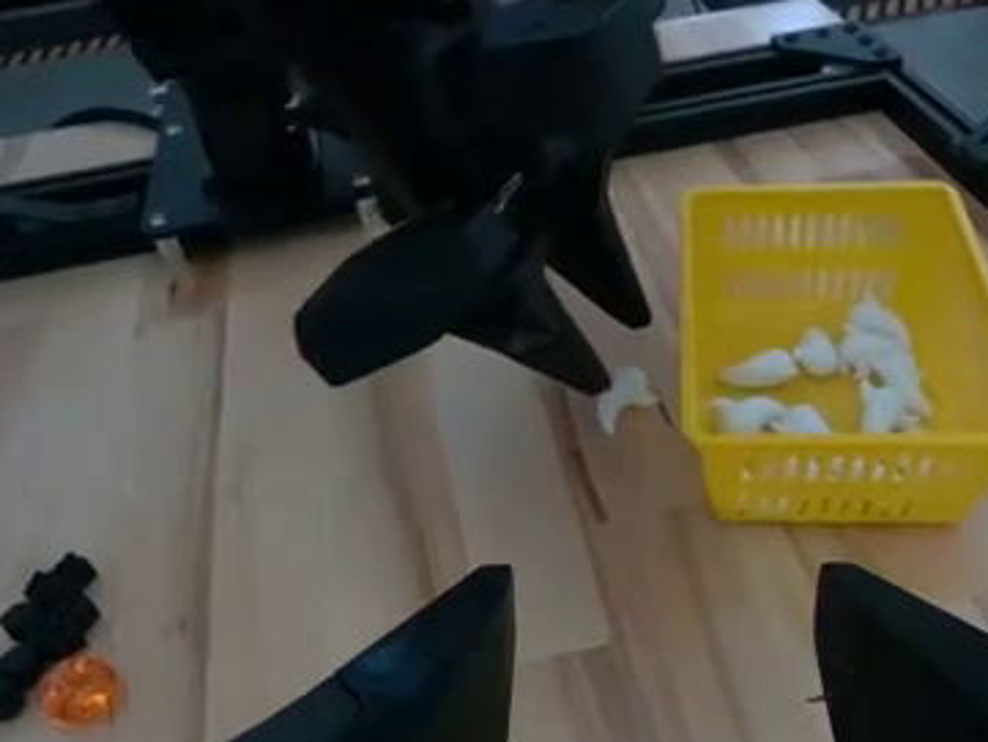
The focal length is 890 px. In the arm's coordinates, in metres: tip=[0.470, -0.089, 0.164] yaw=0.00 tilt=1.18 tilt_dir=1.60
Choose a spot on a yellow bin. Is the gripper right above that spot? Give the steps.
Yellow bin: pixel (792, 247)
Spot straight below the gripper: below the image
Gap right in the image ≈ 0.075 m
Gap up in the image ≈ 0.275 m
Image right, in the arm's axes = (cos(yaw), sin(yaw)) = (cos(0.00), sin(0.00)) = (1.000, 0.000)
Image up, in the arm's axes = (-sin(yaw), cos(yaw)) = (0.000, 1.000)
Move = gap right * image right + gap up * image up = 0.075 * (1.000, 0.000) + 0.275 * (0.000, 1.000) = (0.075, 0.275) m
New position = tip + move = (0.470, -0.089) + (0.075, 0.275) = (0.545, 0.186) m
Distance to move = sqrt(0.075^2 + 0.275^2) = 0.285 m
Lined up (within 0.02 m)? 0.285 >= 0.02, so no
